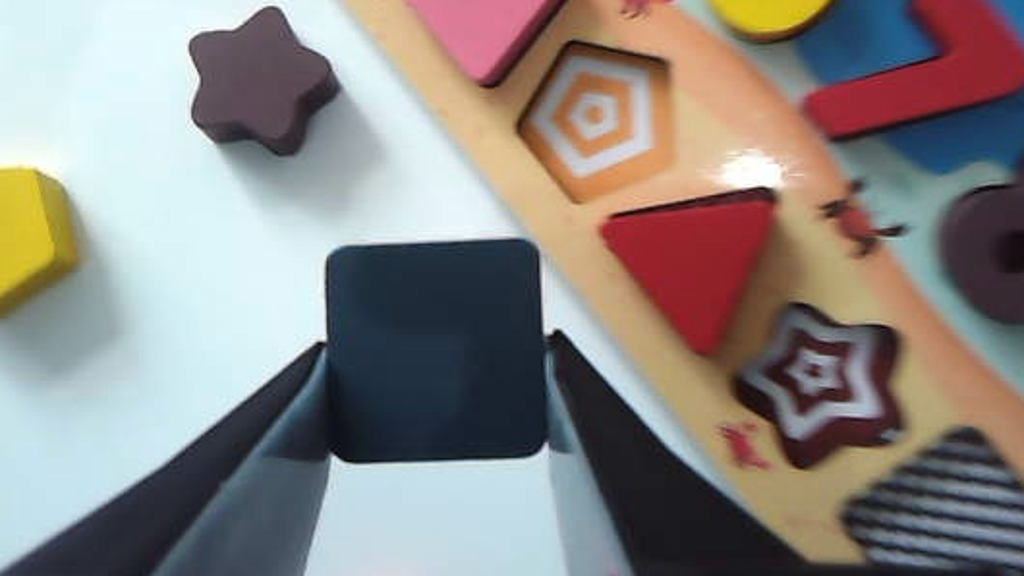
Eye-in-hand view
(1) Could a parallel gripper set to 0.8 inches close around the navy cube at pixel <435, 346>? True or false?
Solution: false
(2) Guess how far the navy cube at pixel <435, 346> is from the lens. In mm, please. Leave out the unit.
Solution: 127
